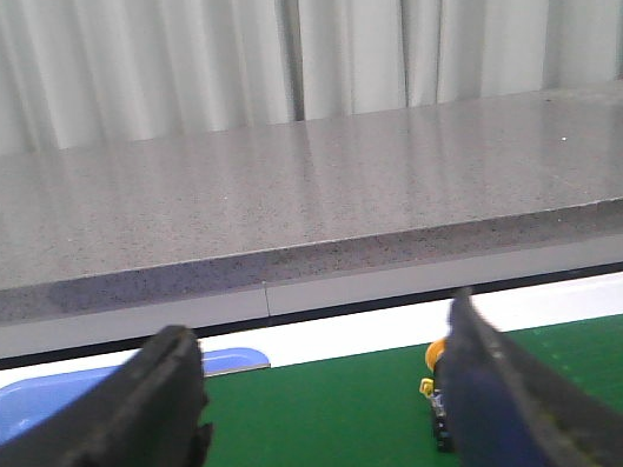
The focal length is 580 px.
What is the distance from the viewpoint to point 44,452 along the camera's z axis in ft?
0.246

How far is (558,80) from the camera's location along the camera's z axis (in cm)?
133.8

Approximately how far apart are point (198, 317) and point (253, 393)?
8.89 inches

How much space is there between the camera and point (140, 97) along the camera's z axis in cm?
121.7

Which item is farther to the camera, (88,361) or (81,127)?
(81,127)

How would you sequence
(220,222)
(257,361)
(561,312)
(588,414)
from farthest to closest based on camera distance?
(220,222) > (561,312) > (257,361) > (588,414)

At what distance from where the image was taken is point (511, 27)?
125.4 cm

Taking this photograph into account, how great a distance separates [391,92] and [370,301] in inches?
28.34

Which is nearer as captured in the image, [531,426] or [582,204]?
[531,426]

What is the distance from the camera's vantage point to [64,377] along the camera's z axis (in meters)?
0.566

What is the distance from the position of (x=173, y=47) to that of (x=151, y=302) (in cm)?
74.4

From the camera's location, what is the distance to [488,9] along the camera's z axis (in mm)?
1246

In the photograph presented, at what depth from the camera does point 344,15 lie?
119.9 centimetres

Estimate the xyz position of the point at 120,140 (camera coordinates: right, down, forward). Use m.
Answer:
(-0.414, -0.202, 1.265)

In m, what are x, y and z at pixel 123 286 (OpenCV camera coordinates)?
(-0.203, 0.057, 0.631)

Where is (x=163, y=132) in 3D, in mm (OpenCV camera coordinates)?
(-324, -221, 1267)

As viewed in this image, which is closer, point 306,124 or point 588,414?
point 588,414

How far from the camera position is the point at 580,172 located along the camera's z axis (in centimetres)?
75.4

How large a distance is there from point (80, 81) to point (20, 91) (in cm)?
12.5

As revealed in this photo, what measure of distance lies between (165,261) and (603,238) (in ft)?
1.633

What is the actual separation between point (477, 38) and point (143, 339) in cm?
98.8

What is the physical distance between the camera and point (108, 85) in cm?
121.9

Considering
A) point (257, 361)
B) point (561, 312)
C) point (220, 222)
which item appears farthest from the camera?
point (220, 222)
